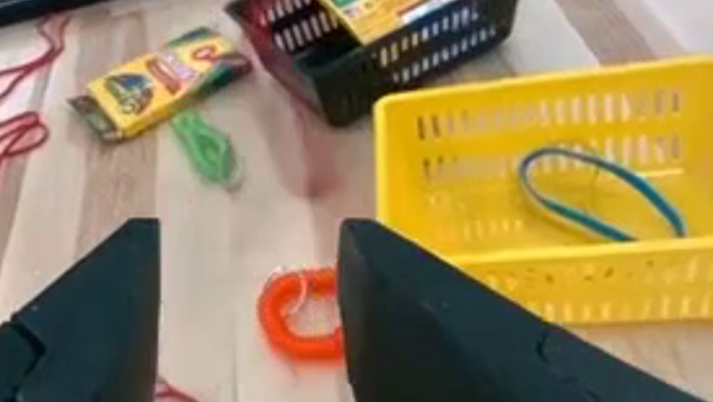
**Find the distance between the spot at pixel (x=444, y=151) and the camera. (in centimetres)**
43.9 cm

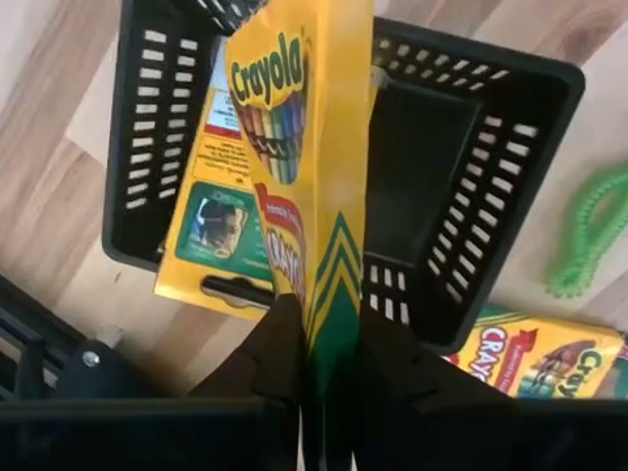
**Find the distance between the spot at pixel (x=152, y=38) and the camera. (in centimetres)**
16.1 cm

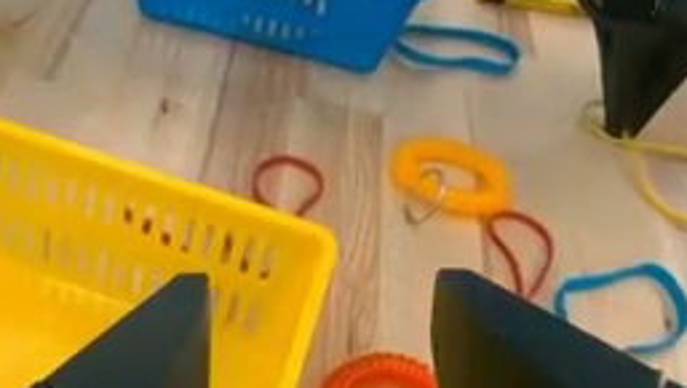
**Find the distance between the spot at pixel (x=669, y=341) and the camera. (in centimetres)**
36.1 cm

